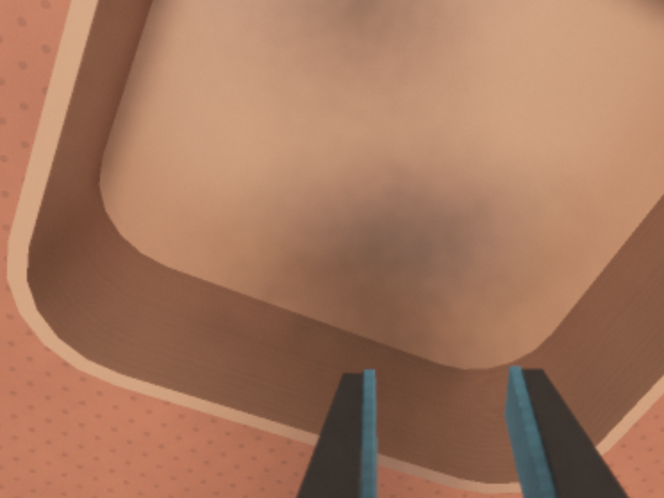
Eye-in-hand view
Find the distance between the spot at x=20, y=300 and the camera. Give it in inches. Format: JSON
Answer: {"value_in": 8.5}
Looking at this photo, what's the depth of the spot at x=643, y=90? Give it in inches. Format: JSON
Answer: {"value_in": 9.3}
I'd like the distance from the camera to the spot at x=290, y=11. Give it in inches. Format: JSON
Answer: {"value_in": 8.8}
